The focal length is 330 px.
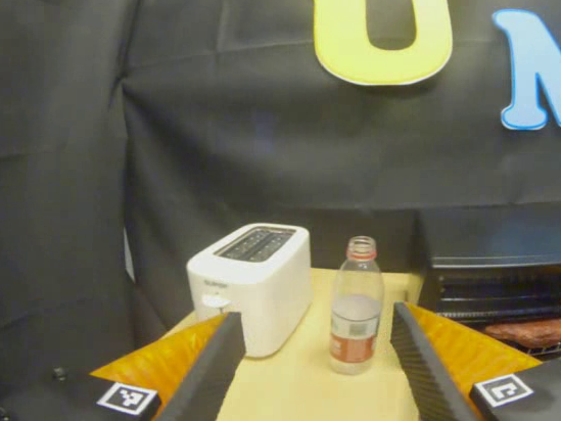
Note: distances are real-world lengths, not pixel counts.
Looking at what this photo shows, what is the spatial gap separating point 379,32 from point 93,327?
103.2 centimetres

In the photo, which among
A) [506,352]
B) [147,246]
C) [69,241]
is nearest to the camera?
[506,352]

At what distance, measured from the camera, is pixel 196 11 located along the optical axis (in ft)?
2.225

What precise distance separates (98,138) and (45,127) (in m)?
0.143

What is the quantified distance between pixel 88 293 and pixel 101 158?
0.365 metres

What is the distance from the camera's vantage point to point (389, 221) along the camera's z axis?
685mm

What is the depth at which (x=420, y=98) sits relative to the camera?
0.590 meters

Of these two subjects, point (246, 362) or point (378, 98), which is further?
point (378, 98)

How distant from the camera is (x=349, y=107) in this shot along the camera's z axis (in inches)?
25.11

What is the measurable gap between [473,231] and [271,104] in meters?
0.505

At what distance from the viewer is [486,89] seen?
0.542 m

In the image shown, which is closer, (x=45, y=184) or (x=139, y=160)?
(x=45, y=184)

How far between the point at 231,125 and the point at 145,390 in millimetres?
702

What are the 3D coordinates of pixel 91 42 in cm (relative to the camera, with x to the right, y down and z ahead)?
(-47.0, -43.2, 59.0)

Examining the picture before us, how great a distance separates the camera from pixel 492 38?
1.646ft

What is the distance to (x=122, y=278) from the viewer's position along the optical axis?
29.66 inches

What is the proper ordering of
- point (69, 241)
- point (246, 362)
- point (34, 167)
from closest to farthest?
1. point (246, 362)
2. point (34, 167)
3. point (69, 241)

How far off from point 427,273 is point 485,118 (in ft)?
1.487

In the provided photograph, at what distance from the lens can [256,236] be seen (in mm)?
555

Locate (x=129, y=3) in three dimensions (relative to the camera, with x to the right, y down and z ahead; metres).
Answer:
(-0.432, -0.611, 0.646)

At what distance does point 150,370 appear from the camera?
9.8 cm

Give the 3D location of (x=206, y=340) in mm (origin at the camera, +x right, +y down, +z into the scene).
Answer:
(-31, 62, 124)

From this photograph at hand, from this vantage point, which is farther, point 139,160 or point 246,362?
point 139,160
